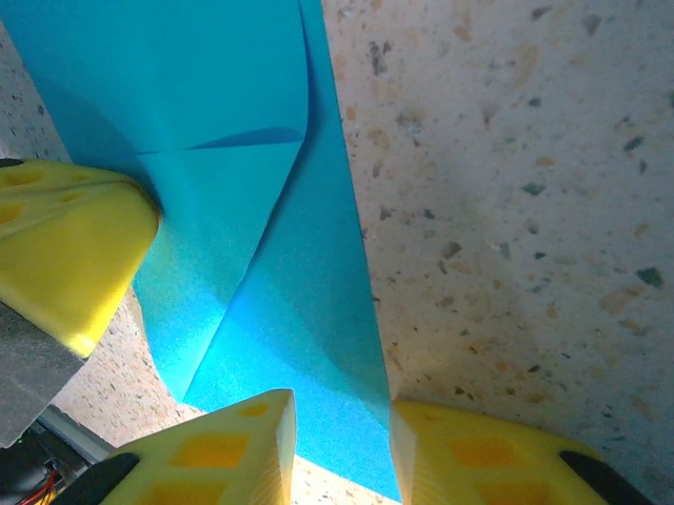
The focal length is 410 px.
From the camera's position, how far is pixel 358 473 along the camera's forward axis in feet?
0.355

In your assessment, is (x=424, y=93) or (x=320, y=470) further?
(x=320, y=470)

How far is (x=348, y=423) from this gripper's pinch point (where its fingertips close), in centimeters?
1.1

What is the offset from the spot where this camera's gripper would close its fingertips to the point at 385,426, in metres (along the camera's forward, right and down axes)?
(0.001, 0.009, 0.004)

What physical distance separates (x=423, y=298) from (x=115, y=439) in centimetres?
25.7

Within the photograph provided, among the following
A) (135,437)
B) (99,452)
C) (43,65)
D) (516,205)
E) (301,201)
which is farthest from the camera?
(99,452)

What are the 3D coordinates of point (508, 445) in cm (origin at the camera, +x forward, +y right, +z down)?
(6.7, 2.8, 3.1)

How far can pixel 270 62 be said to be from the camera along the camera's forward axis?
7.1 centimetres

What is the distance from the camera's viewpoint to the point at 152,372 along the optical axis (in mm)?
167

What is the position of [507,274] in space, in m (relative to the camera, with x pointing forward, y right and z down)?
(0.062, 0.026, 0.003)

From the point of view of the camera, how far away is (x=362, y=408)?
3.78 inches

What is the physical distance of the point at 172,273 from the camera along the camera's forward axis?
121 mm

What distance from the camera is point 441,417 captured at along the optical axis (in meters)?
0.076

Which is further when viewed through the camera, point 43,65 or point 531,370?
point 43,65

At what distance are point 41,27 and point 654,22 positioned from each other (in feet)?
0.443

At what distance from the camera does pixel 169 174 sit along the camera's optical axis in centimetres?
10.2

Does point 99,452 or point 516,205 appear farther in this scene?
point 99,452

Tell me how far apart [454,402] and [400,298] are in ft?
0.076

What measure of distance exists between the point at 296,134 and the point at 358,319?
38 millimetres

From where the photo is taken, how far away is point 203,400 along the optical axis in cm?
14.6

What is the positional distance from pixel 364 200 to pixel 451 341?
2.9 centimetres

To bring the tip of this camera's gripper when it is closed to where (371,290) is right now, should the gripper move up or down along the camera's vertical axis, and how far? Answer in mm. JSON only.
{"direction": "up", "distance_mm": 28}

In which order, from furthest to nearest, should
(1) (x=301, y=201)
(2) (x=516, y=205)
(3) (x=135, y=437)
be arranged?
(3) (x=135, y=437)
(1) (x=301, y=201)
(2) (x=516, y=205)

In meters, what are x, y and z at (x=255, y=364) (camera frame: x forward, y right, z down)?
(0.115, -0.023, 0.030)

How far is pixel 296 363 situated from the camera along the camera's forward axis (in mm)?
104

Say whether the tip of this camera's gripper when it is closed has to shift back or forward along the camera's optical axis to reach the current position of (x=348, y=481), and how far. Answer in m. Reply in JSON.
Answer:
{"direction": "forward", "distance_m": 0.020}
